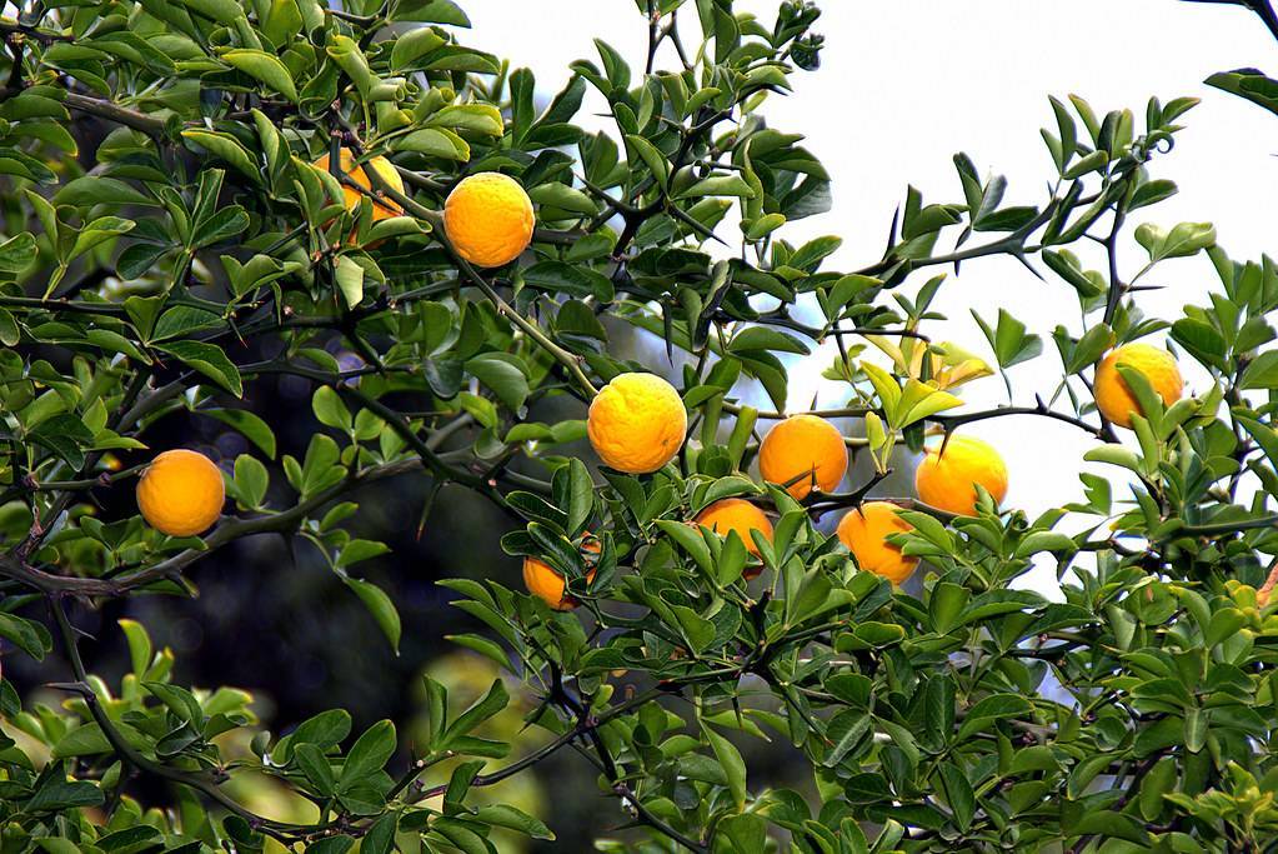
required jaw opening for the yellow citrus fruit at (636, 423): 43 millimeters.
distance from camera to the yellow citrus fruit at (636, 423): 799 millimeters.
